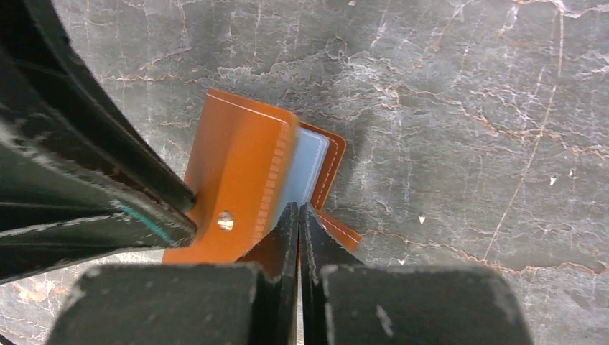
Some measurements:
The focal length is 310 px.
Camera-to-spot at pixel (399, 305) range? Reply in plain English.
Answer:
I'd estimate 3.1 centimetres.
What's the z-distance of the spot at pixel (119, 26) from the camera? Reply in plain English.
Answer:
Roughly 18.2 centimetres.
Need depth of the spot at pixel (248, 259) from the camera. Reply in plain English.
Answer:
It's 8.3 centimetres away.
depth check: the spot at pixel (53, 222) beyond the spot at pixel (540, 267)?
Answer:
no
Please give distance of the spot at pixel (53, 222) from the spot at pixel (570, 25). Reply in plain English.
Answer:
Roughly 20.8 centimetres in a straight line.
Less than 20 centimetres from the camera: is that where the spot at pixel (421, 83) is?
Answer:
yes
